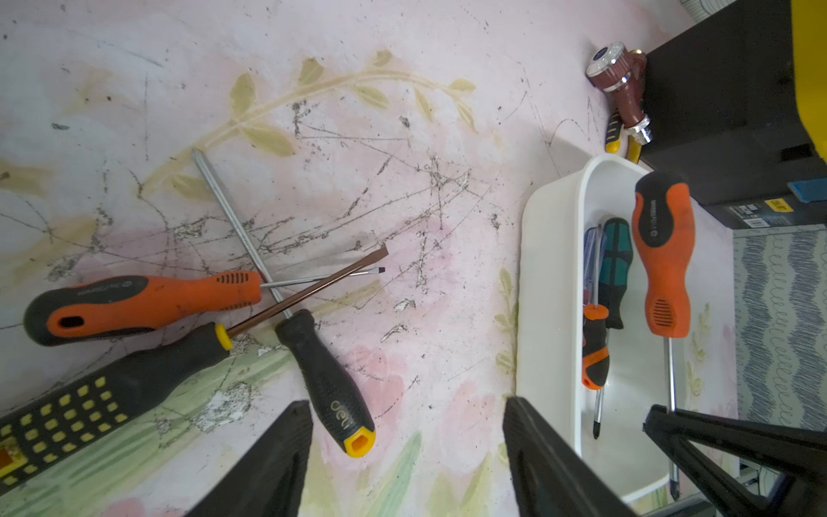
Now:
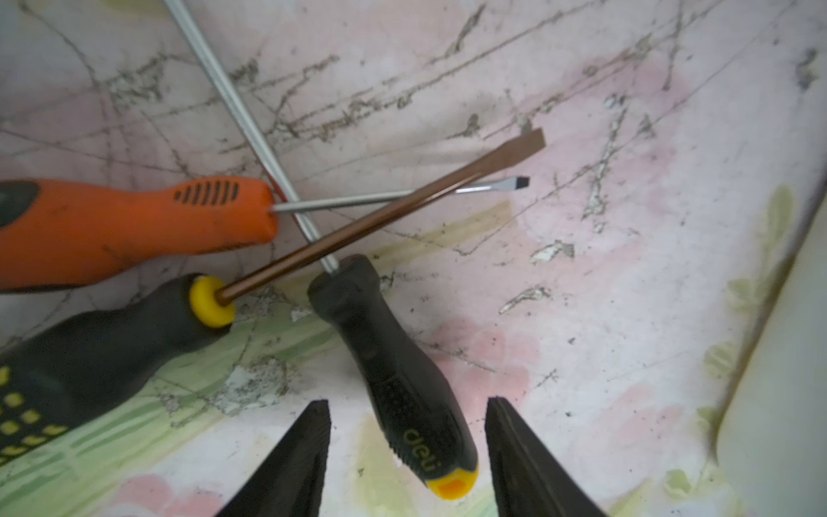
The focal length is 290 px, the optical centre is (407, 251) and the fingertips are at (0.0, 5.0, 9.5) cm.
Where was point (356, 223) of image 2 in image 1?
[303, 291]
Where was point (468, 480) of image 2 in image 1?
[369, 437]
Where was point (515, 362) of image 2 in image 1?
[394, 373]
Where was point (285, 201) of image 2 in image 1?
[266, 282]
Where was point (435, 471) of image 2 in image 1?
[349, 429]
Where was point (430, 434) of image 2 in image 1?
[347, 404]
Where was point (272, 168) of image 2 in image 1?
[260, 266]
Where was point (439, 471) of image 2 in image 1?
[352, 429]
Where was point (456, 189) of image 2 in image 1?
[350, 273]
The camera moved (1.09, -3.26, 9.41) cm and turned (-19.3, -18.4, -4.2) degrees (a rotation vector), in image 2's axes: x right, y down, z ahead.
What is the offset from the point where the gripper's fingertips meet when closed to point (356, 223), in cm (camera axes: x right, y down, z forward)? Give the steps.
In image 1: (303, 291)
Lens distortion: small
Corrected for the turn = (303, 291) rotated by (19.3, 18.4, 4.2) degrees = (401, 188)
Shift in x = 401 - 356 = 45 px
Pixels from centre = 401 - 407 = -6 px
Depth = (focal length * move right - pixels from centre * move ahead) / shift = (290 * 1.09 - (-6) * 9.41) / 45 = (316.1 - (-56.46)) / 45 = 372.56 / 45 = 8.3 cm
Right of the camera = (x - centre x) * depth / focal length = (356 - 407) * 8.3 / 290 = -1.5 cm
Down from the camera = (y - centre y) * depth / focal length = (223 - 251) * 8.3 / 290 = -0.8 cm
From the fingertips = (right, down, depth) - fingertips = (-1.5, -0.8, 8.3) - (0.0, 5.0, 9.5) = (-1.5, -5.8, -1.2) cm
Is that point where the fingertips would close? no
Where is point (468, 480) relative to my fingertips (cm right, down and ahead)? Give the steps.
In image 1: (369, 437)
Lens distortion: small
Corrected for the turn = (369, 437) rotated by (19.3, 18.4, 4.2) degrees = (454, 320)
Shift in y = 320 - 480 = -160 px
Pixels from centre = 320 - 251 = 69 px
Depth = (focal length * move down - pixels from centre * move ahead) / shift = (290 * (-3.26) - 69 * 9.41) / (-160) = (-945.4 - 649.29) / (-160) = -1594.69 / (-160) = 10.0 cm
Right of the camera ≈ 2.1 cm
Down from the camera ≈ 7.3 cm
From the fingertips = (right, down, depth) - fingertips = (2.1, 7.3, 10.0) - (0.0, 5.0, 9.5) = (2.1, 2.3, 0.5) cm
Is that point where the fingertips would close? no
